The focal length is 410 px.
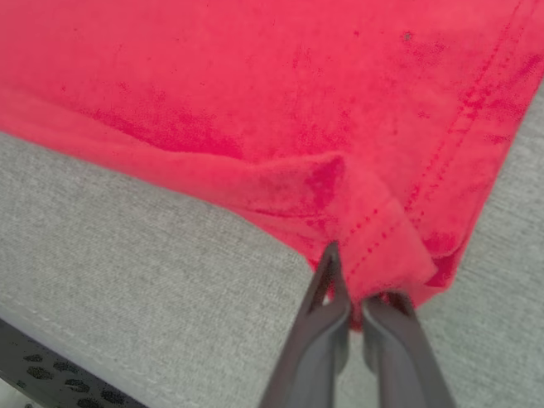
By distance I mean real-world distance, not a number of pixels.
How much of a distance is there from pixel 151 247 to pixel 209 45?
3.05 inches

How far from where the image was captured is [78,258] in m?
0.17

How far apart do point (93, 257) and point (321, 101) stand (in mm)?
106

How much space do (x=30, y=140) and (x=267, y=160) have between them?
0.325 feet

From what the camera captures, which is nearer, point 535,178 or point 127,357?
point 535,178

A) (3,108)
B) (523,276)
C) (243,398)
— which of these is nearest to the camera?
(523,276)

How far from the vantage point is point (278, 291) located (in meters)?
0.14

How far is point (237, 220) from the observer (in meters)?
0.15

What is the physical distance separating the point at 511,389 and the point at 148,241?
139 mm

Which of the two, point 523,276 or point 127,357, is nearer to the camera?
point 523,276

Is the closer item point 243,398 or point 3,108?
point 243,398

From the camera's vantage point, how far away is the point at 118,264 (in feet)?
0.55

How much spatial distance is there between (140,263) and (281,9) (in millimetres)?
108

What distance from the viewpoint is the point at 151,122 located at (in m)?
0.16

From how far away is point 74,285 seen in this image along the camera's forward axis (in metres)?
0.17

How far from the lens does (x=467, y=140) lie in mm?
130

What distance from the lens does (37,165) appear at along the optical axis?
17.8 centimetres

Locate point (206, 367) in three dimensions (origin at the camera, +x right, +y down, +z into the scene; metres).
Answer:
(-0.024, 0.061, 0.154)

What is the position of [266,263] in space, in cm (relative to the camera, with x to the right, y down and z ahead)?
(-0.2, 2.1, 14.7)

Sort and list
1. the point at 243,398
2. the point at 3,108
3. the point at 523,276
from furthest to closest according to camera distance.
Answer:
the point at 3,108 > the point at 243,398 > the point at 523,276

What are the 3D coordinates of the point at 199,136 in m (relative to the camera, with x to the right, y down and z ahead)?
(-0.025, -0.024, 0.156)

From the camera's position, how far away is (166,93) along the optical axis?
0.16m

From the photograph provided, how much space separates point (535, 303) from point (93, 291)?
0.16 metres
